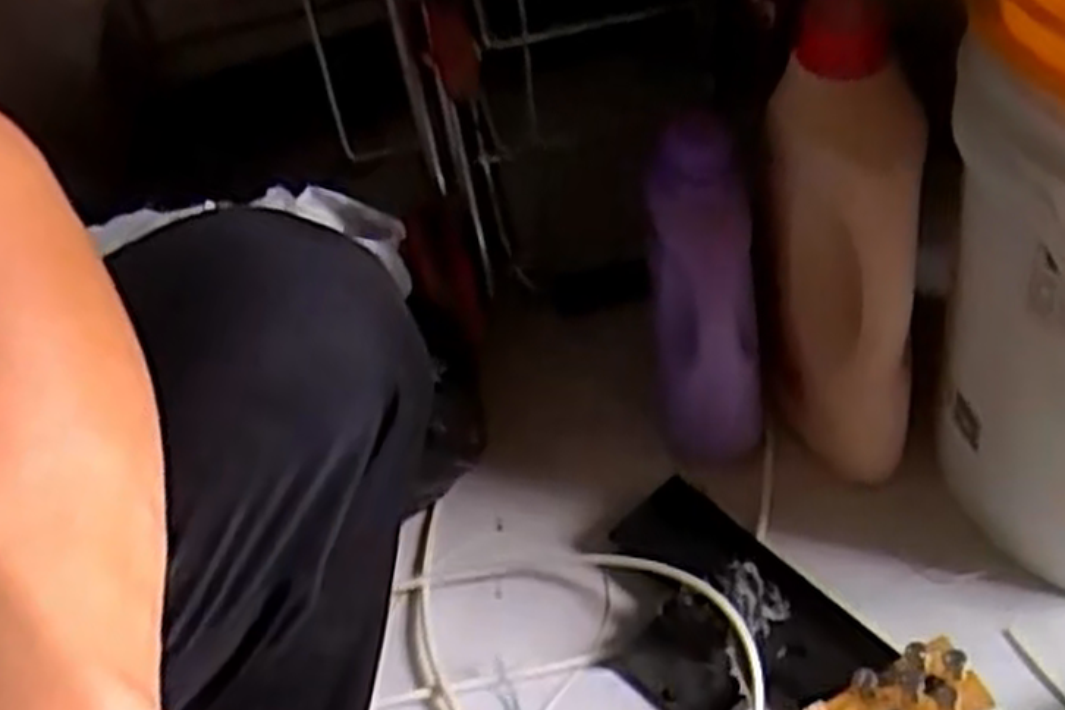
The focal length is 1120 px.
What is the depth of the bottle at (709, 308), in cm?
79.3
